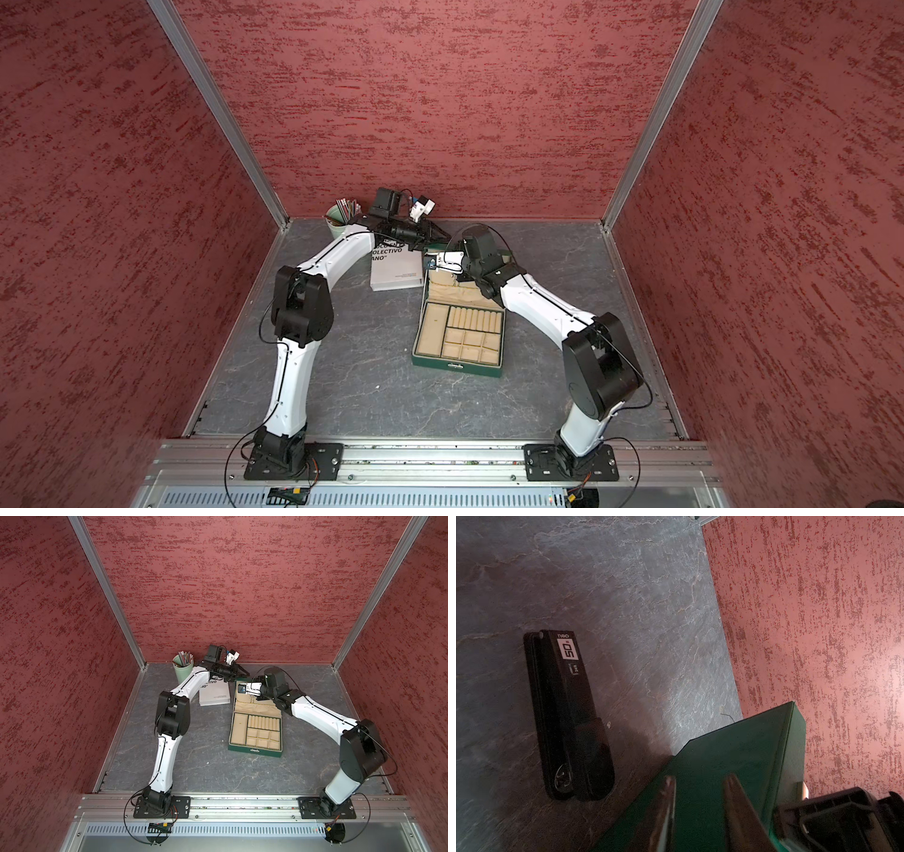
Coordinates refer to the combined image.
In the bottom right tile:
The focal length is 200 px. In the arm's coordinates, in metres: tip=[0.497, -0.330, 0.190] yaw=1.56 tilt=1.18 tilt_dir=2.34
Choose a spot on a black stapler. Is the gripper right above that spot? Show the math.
Black stapler: pixel (568, 716)
Going straight down, the gripper lands at: (529, 756)
Offset right in the picture ~ 0.006 m
Offset up in the picture ~ 0.032 m
Picture right, in the arm's axes = (cos(yaw), sin(yaw)) = (cos(1.56), sin(1.56)) = (0.011, 1.000)
Picture up, in the arm's axes = (-sin(yaw), cos(yaw)) = (-1.000, 0.011)
Move = offset right * picture right + offset up * picture up = 0.006 * (0.011, 1.000) + 0.032 * (-1.000, 0.011) = (-0.032, 0.006) m
New position = tip + move = (0.497, -0.330) + (-0.032, 0.006) = (0.465, -0.324) m
Distance to move = sqrt((-0.032)**2 + 0.006**2) = 0.033 m
Lined up (within 0.02 m)? 0.033 >= 0.02, so no
